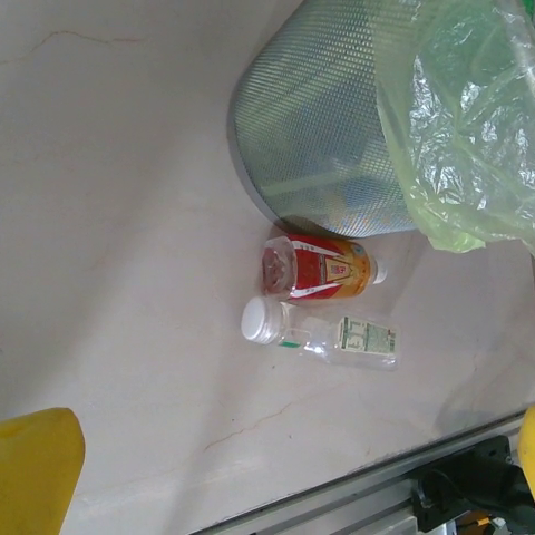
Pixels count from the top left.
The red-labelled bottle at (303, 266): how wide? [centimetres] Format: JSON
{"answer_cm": 5.4}

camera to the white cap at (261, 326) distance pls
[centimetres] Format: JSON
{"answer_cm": 36.7}

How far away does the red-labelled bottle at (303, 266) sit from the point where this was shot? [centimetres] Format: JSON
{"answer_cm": 38.0}

